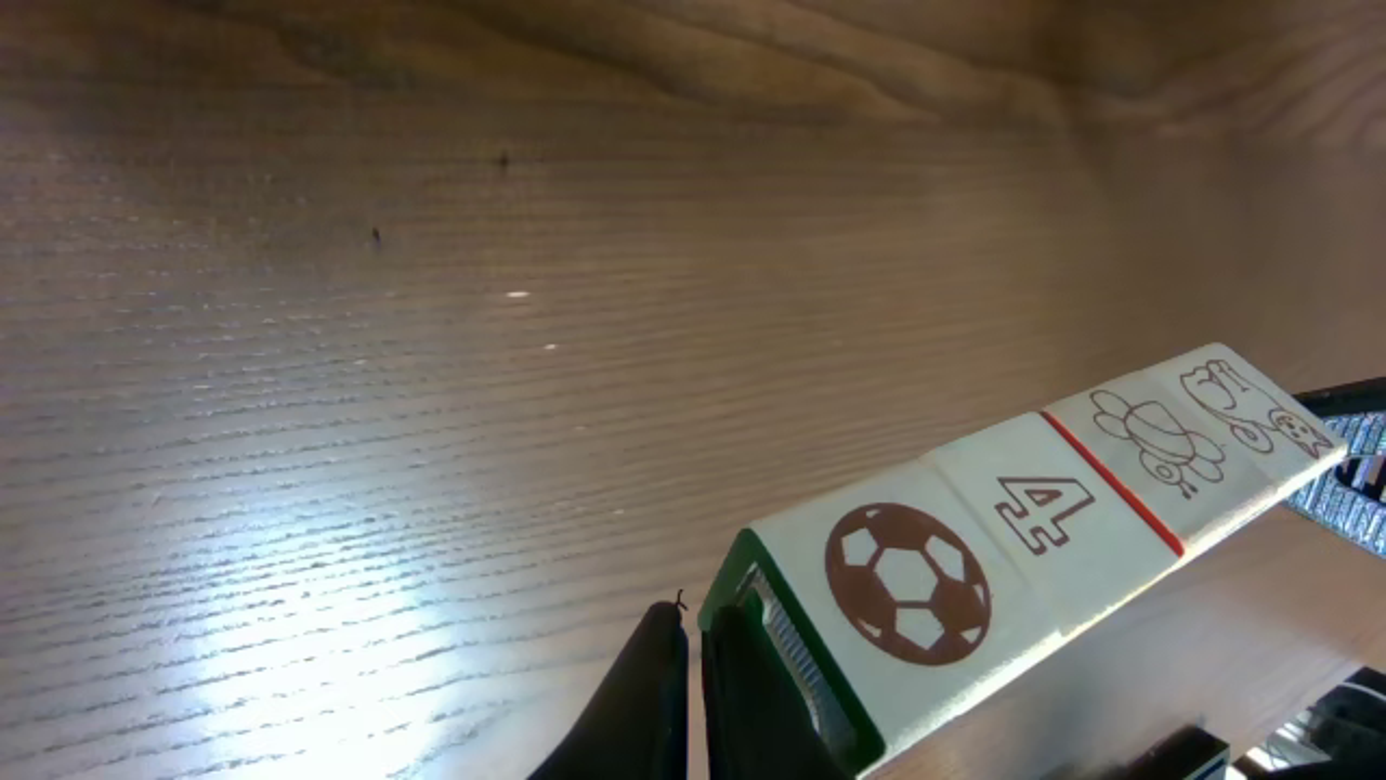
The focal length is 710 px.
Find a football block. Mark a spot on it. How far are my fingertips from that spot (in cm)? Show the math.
Where the fingertips would meet: at (692, 639), depth ≈ 9.5 cm
Football block: at (940, 570), depth ≈ 8.7 cm
Forward = object depth - fingertip depth = 8.7 - 9.5 = -0.8 cm
Right of the fingertips ≈ 3.1 cm
Down from the fingertips ≈ -1.1 cm
Distance = √(forward² + right² + down²) = √((-0.8)² + 3.1² + (-1.1)²) = 3.4 cm
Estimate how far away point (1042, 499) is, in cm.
9.9
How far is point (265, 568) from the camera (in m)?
0.179
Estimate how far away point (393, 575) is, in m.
0.195
